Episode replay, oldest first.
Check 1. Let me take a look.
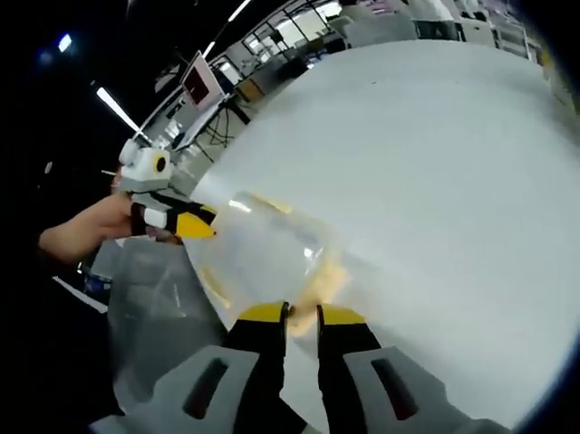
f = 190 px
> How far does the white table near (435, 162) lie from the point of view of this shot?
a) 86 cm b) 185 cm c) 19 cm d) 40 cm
c)
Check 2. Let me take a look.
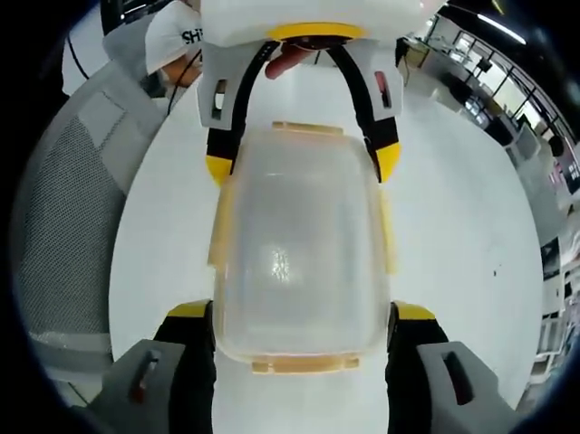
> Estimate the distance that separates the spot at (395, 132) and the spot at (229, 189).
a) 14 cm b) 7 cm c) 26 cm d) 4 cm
a)
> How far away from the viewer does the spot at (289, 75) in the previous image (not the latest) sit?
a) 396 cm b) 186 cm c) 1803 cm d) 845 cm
a)
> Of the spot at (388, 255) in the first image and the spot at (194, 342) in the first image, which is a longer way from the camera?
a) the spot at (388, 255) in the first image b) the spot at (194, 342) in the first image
b)
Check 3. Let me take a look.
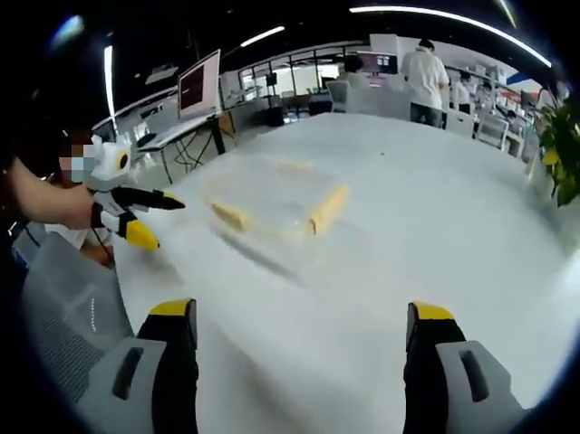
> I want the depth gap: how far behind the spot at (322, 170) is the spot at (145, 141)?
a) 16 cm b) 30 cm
a)
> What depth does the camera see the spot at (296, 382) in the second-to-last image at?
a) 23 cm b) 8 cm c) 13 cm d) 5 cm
c)
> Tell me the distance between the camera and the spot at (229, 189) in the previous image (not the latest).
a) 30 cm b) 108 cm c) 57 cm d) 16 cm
d)
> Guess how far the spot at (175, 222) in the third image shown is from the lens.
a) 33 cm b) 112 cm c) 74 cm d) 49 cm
a)
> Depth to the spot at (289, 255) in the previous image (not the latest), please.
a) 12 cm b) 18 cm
b)
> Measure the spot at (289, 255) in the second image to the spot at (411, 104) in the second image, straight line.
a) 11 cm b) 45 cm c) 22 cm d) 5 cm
b)
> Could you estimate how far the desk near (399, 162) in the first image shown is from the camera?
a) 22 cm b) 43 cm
a)
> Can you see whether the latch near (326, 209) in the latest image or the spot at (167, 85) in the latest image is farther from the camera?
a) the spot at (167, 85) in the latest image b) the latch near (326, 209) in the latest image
a)
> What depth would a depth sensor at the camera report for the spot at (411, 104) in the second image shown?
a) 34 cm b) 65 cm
a)
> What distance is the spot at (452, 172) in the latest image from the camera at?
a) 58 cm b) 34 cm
b)
